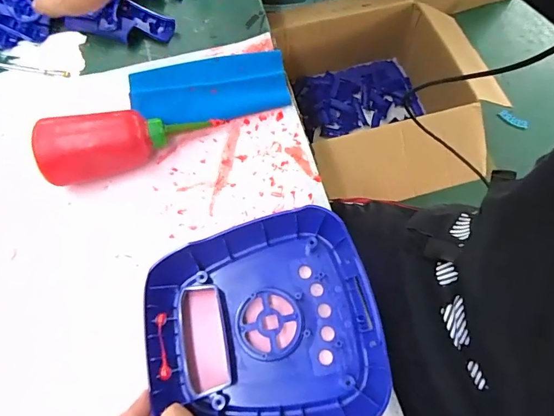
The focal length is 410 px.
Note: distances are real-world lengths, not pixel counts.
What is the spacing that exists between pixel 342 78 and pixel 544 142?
1.932 ft

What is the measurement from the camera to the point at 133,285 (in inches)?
14.75

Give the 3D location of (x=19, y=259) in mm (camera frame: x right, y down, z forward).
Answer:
(-242, 48, 391)

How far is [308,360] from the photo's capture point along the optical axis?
1.133ft

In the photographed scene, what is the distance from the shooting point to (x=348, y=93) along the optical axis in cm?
124.4

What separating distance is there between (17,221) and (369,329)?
34.4cm

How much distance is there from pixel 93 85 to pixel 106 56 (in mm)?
52

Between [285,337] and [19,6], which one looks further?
[19,6]

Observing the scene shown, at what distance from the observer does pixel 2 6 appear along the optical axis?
484 mm

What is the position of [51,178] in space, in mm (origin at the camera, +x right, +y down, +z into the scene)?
(-210, -28, 378)

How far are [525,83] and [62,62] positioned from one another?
3.503 feet

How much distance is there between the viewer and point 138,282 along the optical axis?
376 millimetres

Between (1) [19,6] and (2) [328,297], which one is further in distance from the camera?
(1) [19,6]

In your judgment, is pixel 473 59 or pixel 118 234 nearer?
pixel 118 234

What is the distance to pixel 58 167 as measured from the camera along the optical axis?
1.223 feet

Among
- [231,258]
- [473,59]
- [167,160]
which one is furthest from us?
[473,59]

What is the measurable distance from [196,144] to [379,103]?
951mm

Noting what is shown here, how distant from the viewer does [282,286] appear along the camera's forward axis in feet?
1.196

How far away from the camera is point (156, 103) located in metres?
0.436

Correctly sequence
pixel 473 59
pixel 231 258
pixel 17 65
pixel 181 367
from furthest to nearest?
pixel 473 59 → pixel 17 65 → pixel 231 258 → pixel 181 367

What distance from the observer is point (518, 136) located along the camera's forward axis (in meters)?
1.090

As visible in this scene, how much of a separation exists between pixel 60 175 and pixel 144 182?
2.94 inches

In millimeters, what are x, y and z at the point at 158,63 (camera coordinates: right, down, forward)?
(-138, -169, 463)
